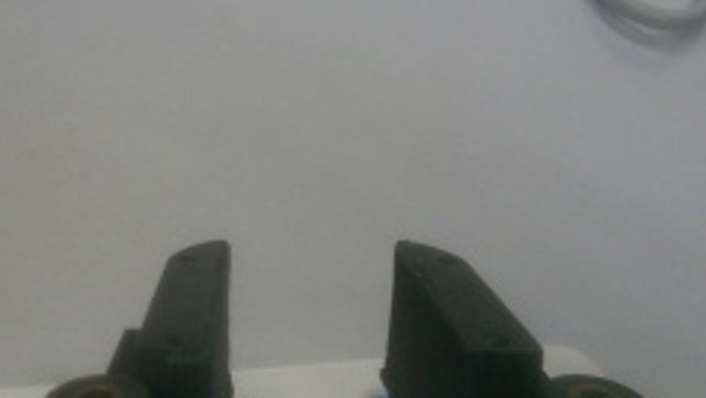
Estimate the distance that separates the surface at x=612, y=126 and the surface at x=155, y=105. Straight line: 164 millimeters.
Could you estimate how far the surface at x=126, y=90 is from the camera? Roughly 241 millimeters.
If I drew a straight line from the surface at x=75, y=16 to the surface at x=312, y=96, how long would it be? 110 millimeters or so.
Based on this photo, what's the distance between the surface at x=351, y=271 and the surface at x=126, y=90? approx 114 millimeters
For this image, determine the depth of the surface at x=218, y=117. Around 237 millimeters.
The surface at x=612, y=126 or the surface at x=351, y=271: which one is farther away from the camera? The surface at x=612, y=126 is further away.
